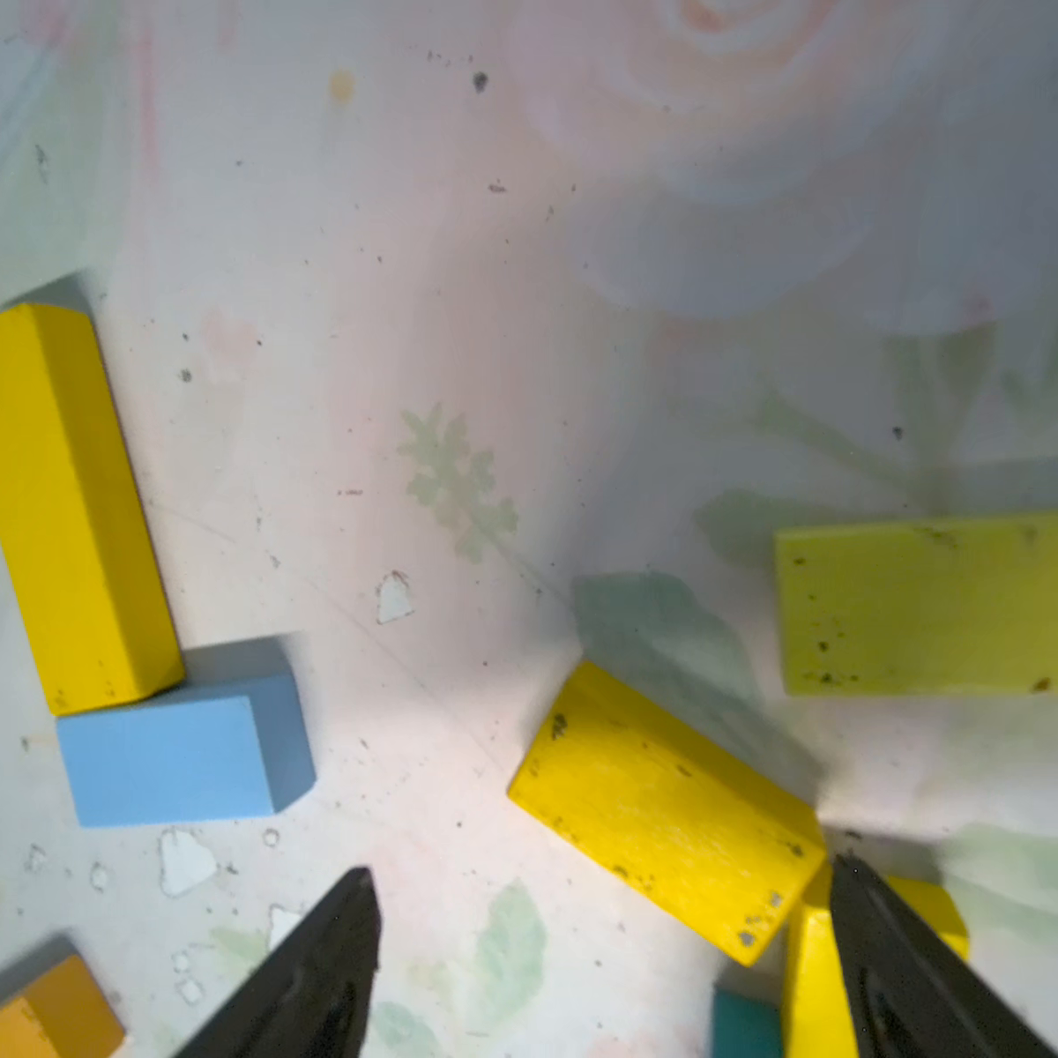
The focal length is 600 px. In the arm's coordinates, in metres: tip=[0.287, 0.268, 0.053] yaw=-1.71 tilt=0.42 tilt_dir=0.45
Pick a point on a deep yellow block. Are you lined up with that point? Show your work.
Deep yellow block: at (637, 791)
Where the gripper would land: (620, 795)
Error right in the image: about 0.003 m
Error up in the image: about 0.000 m
Image right, in the arm's axes = (cos(yaw), sin(yaw)) = (cos(-1.71), sin(-1.71)) = (-0.139, -0.990)
Image up, in the arm's axes = (-sin(yaw), cos(yaw)) = (0.990, -0.139)
Move = error right * image right + error up * image up = 0.003 * (-0.139, -0.990) + 0.000 * (0.990, -0.139) = (0.000, -0.003) m
New position = tip + move = (0.287, 0.268) + (0.000, -0.003) = (0.287, 0.265) m
Distance to move = sqrt(0.000^2 + (-0.003)^2) = 0.003 m
Lined up (within 0.02 m)? 0.003 < 0.02, so yes
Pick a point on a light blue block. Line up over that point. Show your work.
Light blue block: at (203, 755)
Where the gripper would land: (620, 795)
Error right in the image: about -0.101 m
Error up in the image: about -0.003 m
Image right, in the arm's axes = (cos(yaw), sin(yaw)) = (cos(-1.71), sin(-1.71)) = (-0.139, -0.990)
Image up, in the arm's axes = (-sin(yaw), cos(yaw)) = (0.990, -0.139)
Move = error right * image right + error up * image up = -0.101 * (-0.139, -0.990) + (-0.003) * (0.990, -0.139) = (0.011, 0.100) m
New position = tip + move = (0.287, 0.268) + (0.011, 0.100) = (0.298, 0.368) m
Distance to move = sqrt(0.011^2 + 0.100^2) = 0.101 m
Already lined up (within 0.02 m)? 0.101 >= 0.02, so no
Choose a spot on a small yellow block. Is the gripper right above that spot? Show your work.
Small yellow block: at (814, 986)
Where the gripper would land: (620, 795)
Error right in the image: about 0.039 m
Error up in the image: about -0.034 m
Image right, in the arm's axes = (cos(yaw), sin(yaw)) = (cos(-1.71), sin(-1.71)) = (-0.139, -0.990)
Image up, in the arm's axes = (-sin(yaw), cos(yaw)) = (0.990, -0.139)
Move = error right * image right + error up * image up = 0.039 * (-0.139, -0.990) + (-0.034) * (0.990, -0.139) = (-0.039, -0.034) m
New position = tip + move = (0.287, 0.268) + (-0.039, -0.034) = (0.248, 0.234) m
Distance to move = sqrt((-0.039)^2 + (-0.034)^2) = 0.052 m
Lined up (within 0.02 m)? 0.052 >= 0.02, so no
